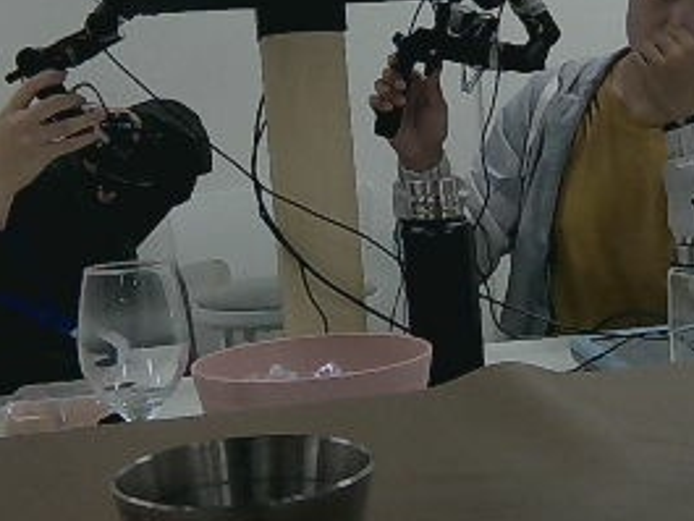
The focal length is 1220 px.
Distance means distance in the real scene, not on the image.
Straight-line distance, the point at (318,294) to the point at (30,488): 29.2 inches.
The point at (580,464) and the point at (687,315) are 16.5 inches apart.
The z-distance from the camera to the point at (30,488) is 26.2 inches.
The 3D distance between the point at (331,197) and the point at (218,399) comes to 19.1 inches.
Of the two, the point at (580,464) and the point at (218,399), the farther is the point at (218,399).
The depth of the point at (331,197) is 54.7 inches.
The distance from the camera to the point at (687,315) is 39.4 inches.
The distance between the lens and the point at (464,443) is 26.7 inches.
